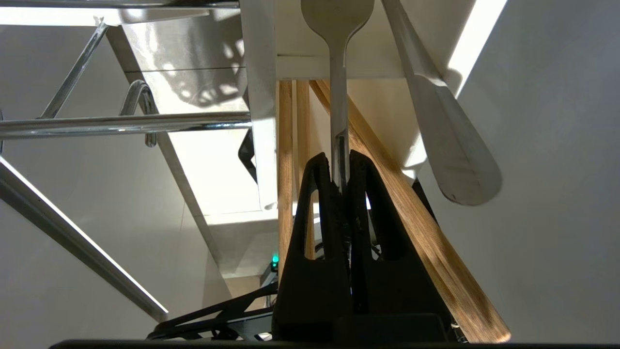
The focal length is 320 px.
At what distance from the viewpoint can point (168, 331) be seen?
0.407 metres

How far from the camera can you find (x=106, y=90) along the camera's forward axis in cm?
62.2

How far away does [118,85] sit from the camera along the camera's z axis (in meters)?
0.683

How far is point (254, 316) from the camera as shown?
15.03 inches

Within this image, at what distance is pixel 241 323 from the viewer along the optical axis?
383 mm

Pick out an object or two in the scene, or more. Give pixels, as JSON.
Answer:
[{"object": "silver fork", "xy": [337, 77]}]

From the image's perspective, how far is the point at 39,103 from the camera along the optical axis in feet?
1.355

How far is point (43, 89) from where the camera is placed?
427 millimetres

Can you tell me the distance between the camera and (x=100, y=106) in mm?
596
